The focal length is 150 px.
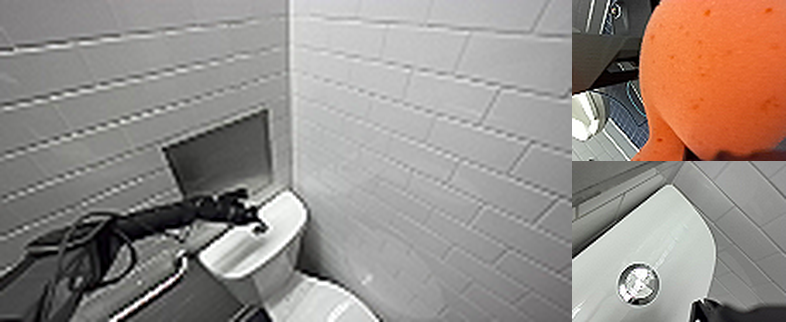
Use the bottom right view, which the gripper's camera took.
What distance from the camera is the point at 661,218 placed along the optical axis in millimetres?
294

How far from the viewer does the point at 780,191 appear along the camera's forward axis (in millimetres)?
303

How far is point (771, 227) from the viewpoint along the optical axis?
1.148ft

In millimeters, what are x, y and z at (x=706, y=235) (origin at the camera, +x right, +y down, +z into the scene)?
(59, -13, 333)

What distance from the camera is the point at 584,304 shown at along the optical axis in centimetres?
17.5

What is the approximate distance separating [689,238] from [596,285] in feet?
0.59

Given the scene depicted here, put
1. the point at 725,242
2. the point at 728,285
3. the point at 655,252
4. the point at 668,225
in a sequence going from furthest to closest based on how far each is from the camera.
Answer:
the point at 728,285, the point at 725,242, the point at 668,225, the point at 655,252

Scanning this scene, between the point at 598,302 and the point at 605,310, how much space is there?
1.4cm

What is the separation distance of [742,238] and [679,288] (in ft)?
0.79

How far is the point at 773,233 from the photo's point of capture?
35.7 centimetres

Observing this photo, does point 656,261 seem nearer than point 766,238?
Yes

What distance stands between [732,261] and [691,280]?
0.24 meters

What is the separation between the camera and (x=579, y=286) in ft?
0.59

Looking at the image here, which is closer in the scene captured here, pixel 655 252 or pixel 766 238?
pixel 655 252

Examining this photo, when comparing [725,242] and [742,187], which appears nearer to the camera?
[742,187]

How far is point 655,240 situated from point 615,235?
0.212 ft

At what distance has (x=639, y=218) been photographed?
0.880 feet

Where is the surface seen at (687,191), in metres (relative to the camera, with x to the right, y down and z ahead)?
(0.021, -0.128, 0.394)

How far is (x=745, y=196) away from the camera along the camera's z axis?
33.8cm

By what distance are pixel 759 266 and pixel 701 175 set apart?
0.940 ft

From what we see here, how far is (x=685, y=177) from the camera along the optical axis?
0.38m

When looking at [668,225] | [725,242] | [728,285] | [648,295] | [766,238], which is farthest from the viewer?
[728,285]

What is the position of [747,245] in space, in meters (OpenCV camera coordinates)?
(0.179, 0.011, 0.408)
